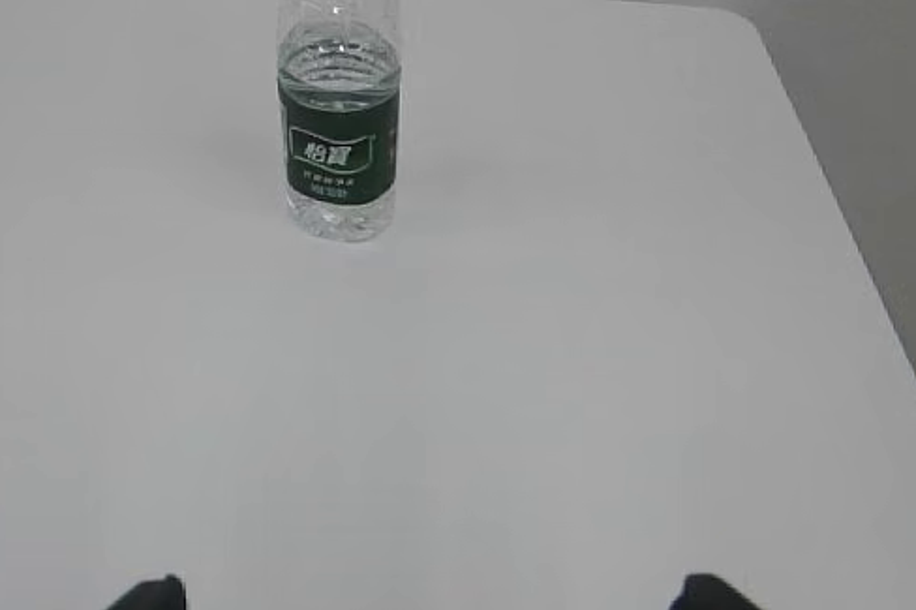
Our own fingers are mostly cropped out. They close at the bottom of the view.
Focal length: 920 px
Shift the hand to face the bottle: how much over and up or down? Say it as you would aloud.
Left by thirty-two millimetres / up by thirteen millimetres
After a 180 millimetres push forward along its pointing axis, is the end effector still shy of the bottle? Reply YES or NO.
YES
